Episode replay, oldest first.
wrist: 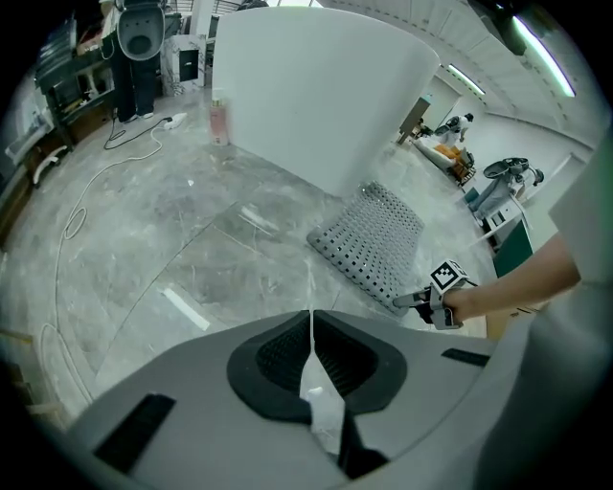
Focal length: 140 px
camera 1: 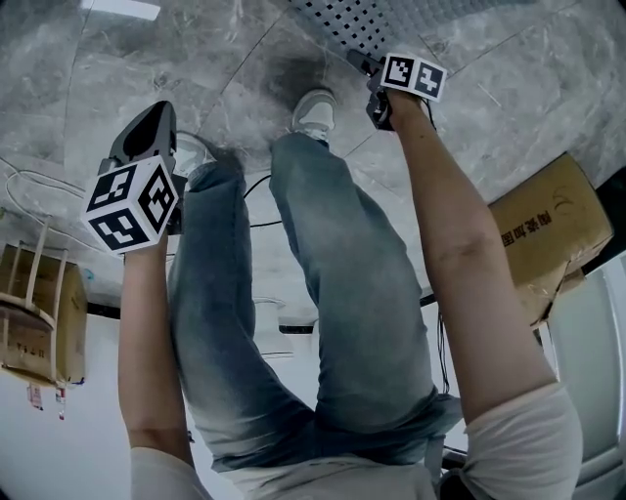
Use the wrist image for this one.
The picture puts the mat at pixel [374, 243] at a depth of 49 cm.
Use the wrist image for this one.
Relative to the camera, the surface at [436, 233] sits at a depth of 72 cm.
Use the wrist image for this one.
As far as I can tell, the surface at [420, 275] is 50 cm from the camera.
